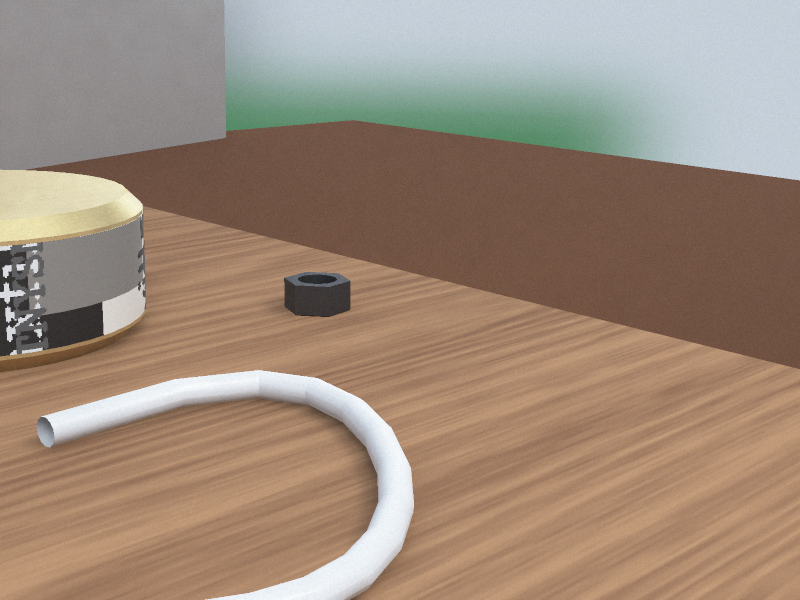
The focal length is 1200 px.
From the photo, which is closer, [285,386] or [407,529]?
[407,529]

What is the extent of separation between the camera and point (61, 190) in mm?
304

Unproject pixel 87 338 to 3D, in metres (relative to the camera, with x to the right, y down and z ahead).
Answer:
(-0.073, 0.009, 0.281)

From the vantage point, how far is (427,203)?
4.056 metres

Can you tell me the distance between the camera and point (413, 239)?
11.404 ft

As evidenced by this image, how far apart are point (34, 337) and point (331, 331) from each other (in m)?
0.076

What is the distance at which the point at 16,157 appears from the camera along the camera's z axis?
14.841 feet

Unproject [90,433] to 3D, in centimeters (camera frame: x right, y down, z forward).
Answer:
(-6.1, 2.6, 23.5)

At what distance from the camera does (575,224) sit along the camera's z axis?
3.752 metres

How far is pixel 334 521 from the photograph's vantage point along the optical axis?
0.201 meters

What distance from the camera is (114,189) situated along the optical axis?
1.008 feet

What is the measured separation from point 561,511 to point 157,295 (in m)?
0.171

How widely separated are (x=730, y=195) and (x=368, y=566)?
14.329 feet

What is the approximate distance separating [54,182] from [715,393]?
17.6 centimetres

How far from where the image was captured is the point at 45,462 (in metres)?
0.223

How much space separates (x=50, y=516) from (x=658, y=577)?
100 mm

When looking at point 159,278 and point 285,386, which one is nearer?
point 285,386

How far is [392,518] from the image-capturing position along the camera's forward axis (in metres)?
0.189

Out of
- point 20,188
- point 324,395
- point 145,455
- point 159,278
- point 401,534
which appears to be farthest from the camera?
point 159,278

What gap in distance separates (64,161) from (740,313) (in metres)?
2.956

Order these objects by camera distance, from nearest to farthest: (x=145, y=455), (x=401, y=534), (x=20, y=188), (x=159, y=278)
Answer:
1. (x=401, y=534)
2. (x=145, y=455)
3. (x=20, y=188)
4. (x=159, y=278)

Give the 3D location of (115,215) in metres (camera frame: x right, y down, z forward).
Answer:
(-0.068, -0.020, 0.287)
